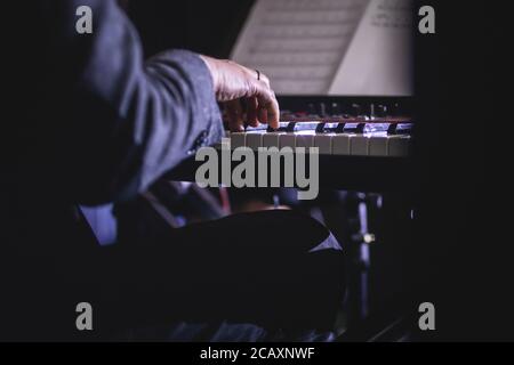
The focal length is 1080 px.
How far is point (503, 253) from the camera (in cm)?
130.2
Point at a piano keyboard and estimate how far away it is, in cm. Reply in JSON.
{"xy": [332, 138], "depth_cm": 145.0}
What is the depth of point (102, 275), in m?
1.349
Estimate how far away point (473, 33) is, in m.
1.270
